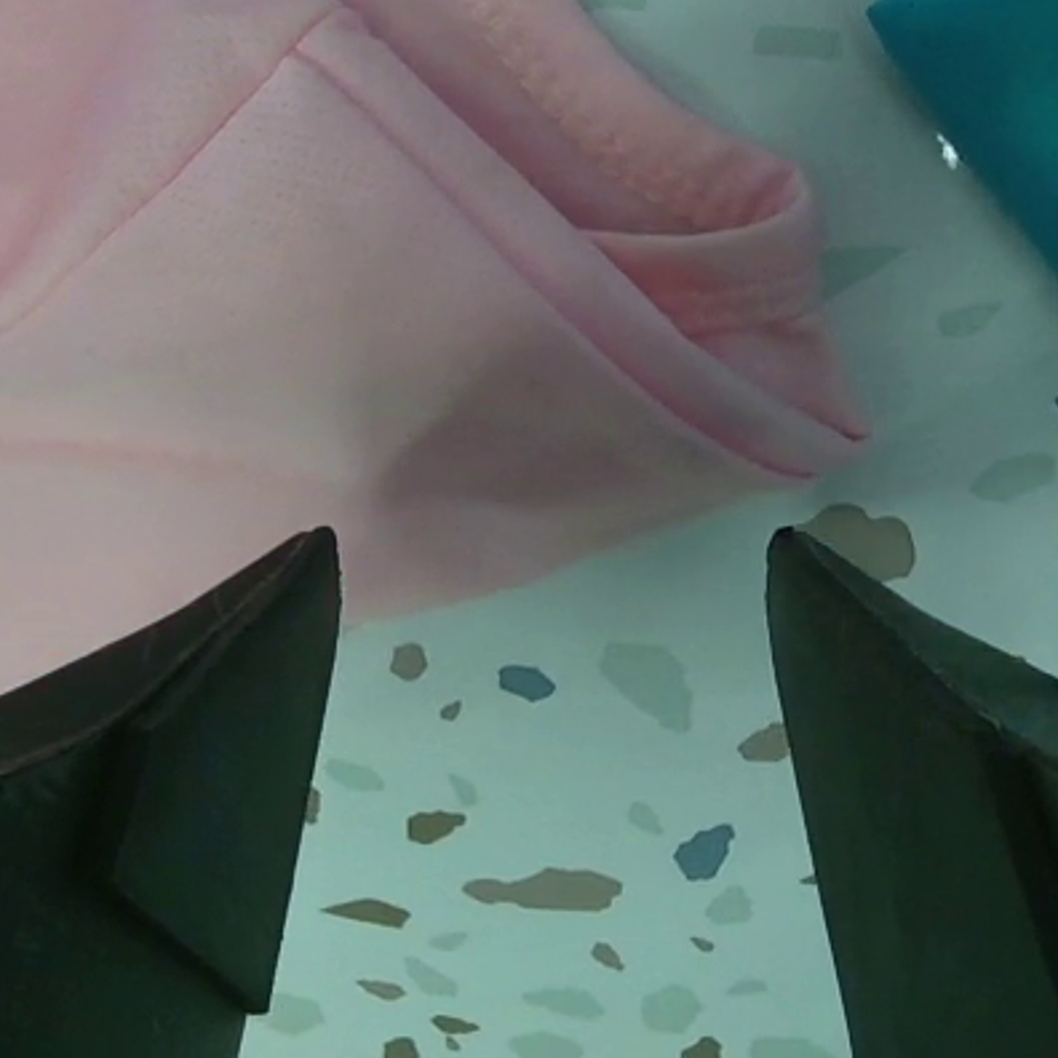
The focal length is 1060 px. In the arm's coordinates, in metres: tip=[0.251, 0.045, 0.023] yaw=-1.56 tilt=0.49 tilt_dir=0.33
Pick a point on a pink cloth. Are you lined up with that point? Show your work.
Pink cloth: at (116, 268)
Where the gripper would land: (564, 519)
Gap right in the picture ≈ -0.061 m
Gap up in the picture ≈ 0.040 m
Picture right, in the arm's axes = (cos(yaw), sin(yaw)) = (cos(-1.56), sin(-1.56)) = (0.011, -1.000)
Picture up, in the arm's axes = (-sin(yaw), cos(yaw)) = (1.000, 0.011)
Move = gap right * picture right + gap up * picture up = -0.061 * (0.011, -1.000) + 0.040 * (1.000, 0.011) = (0.039, 0.061) m
Target = tip + move = (0.251, 0.045) + (0.039, 0.061) = (0.290, 0.106) m
Length of the move = sqrt(0.039^2 + 0.061^2) = 0.072 m
Lined up (within 0.02 m)? 0.072 >= 0.02, so no
